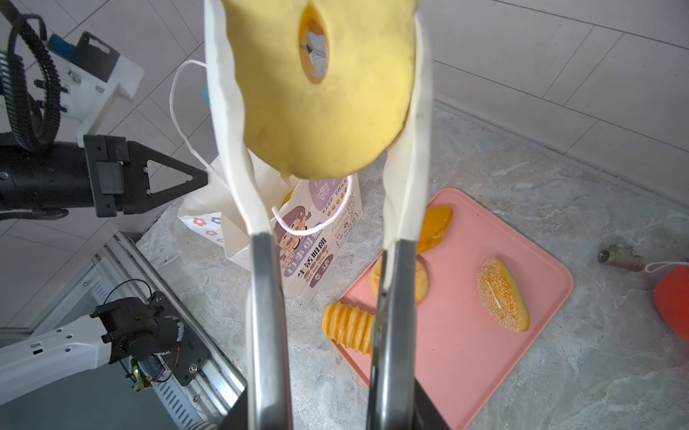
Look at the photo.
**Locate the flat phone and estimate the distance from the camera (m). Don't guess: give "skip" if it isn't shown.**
skip

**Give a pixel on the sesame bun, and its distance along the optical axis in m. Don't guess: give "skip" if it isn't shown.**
(503, 294), 0.375 m

